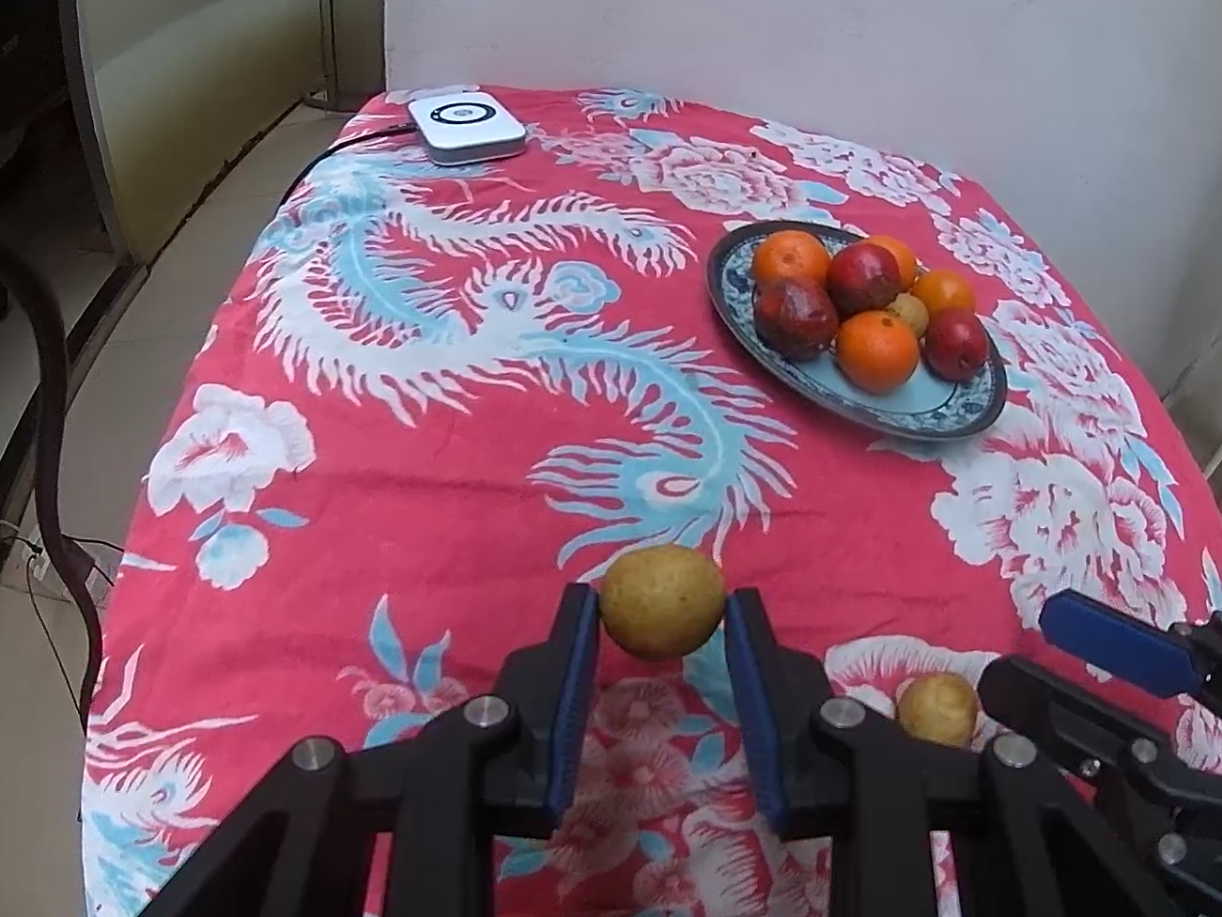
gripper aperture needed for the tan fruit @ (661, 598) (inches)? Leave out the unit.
1.0

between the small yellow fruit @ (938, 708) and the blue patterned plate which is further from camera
blue patterned plate

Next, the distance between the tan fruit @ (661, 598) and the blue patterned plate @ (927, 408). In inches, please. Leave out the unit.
6.5

